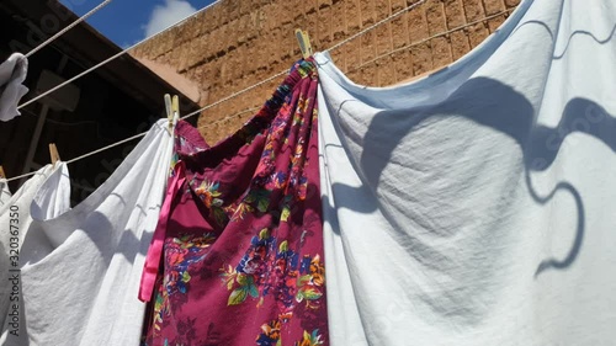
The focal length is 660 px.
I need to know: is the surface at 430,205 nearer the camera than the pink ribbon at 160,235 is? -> yes
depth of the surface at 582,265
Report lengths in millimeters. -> ~857 millimeters
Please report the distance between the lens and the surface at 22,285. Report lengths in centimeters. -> ~144.0 centimeters
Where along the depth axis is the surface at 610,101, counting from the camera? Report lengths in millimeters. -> ~919 millimeters
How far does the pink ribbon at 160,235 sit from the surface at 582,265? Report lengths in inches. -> ~31.3 inches
